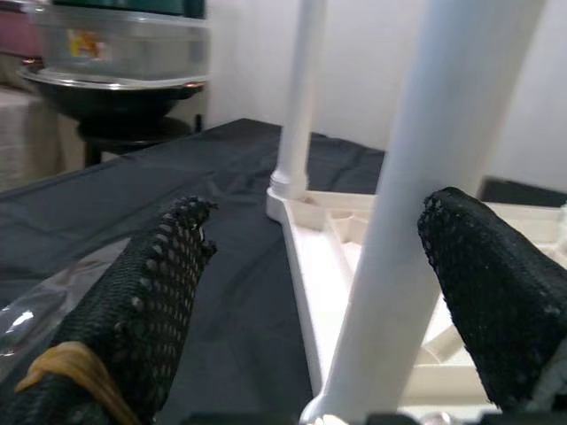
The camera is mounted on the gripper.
Q: Find the distance between the white leg @ <425, 177> and the camera. Answer in a sentence.
A: The distance from the camera to the white leg @ <425, 177> is 104 millimetres.
Q: How much is the distance from point <371, 305> to the white leg @ <425, 177>? Answer in a sentence.
A: The straight-line distance between point <371, 305> and the white leg @ <425, 177> is 49 millimetres.
Q: Identify whichever of point <360, 330> and point <23, 69> lies farther from the camera. Answer in a sentence.
A: As for point <360, 330> and point <23, 69>, the farther away is point <23, 69>.
Q: Is the distance from the camera to point <166, 289> greater than the distance to point <179, 39>? Write 1 for yes and 0 for no.
A: 0
